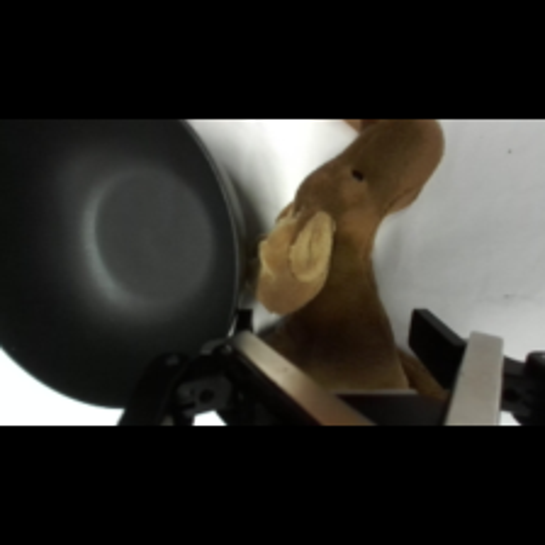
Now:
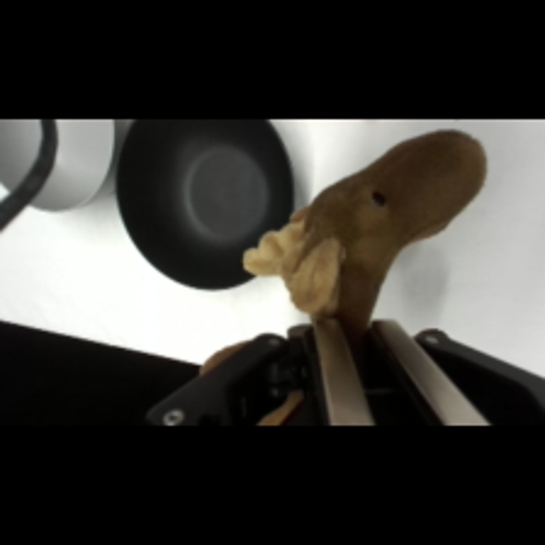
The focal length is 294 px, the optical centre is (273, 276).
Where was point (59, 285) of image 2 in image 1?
out of view
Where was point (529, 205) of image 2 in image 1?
out of view
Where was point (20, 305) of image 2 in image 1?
out of view
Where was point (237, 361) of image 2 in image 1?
on the gripper
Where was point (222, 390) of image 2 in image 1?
on the gripper
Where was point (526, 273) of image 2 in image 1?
out of view
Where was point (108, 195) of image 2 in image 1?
out of view
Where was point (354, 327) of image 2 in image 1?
on the gripper
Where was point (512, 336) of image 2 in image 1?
out of view
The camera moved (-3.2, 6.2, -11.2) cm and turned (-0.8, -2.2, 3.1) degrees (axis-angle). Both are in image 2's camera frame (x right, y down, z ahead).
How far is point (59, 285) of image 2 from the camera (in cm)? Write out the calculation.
In image 1: out of view, so can't triangulate
Depth ≈ 40.4 cm
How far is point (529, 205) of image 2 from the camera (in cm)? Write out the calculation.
In image 1: out of view, so can't triangulate
Depth ≈ 25.2 cm
